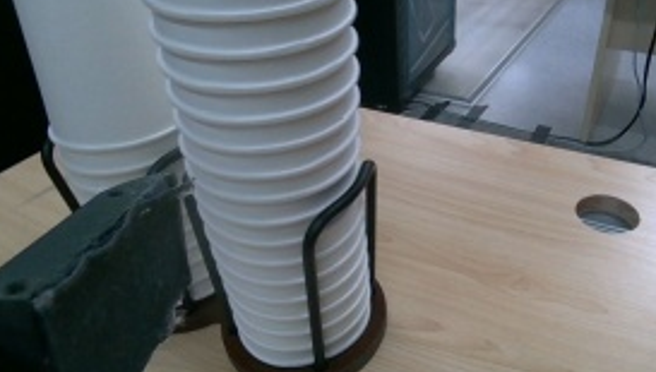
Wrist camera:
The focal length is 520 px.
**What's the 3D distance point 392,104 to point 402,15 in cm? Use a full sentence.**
Measured point to point, point 392,104 and point 402,15 are 29 centimetres apart.

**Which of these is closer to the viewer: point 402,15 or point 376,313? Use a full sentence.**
Checking point 402,15 against point 376,313, the one with less depth is point 376,313.

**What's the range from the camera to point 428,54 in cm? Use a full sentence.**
The estimated depth of point 428,54 from the camera is 194 centimetres.

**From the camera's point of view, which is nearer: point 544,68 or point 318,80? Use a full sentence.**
Of point 318,80 and point 544,68, the one nearer the lens is point 318,80.

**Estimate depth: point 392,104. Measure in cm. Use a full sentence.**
Seen from the camera, point 392,104 lies at a depth of 171 centimetres.

